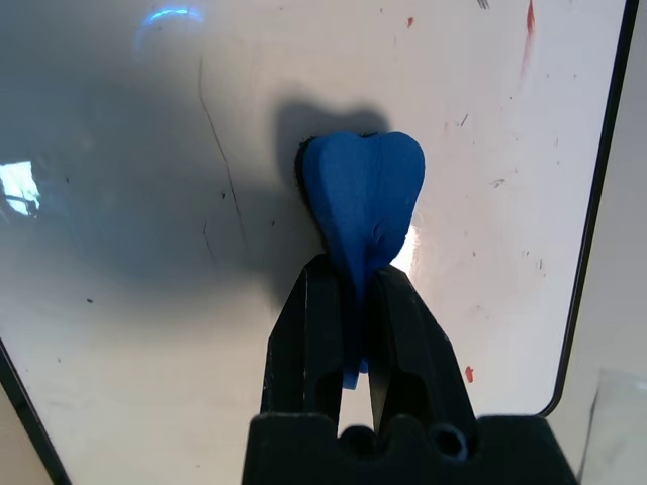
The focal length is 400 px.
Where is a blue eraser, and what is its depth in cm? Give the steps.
Location: (362, 181)
Edges: (362, 136), (362, 366)
Apparent size = 366 − 136 = 230 px
Physical size ≈ 6.2 cm
Depth = focal length × physical size / apparent size = 400 × 6.2 / 230 = 10.8 cm
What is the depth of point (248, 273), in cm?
12.6
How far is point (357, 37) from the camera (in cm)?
11.6
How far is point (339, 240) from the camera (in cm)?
10.6
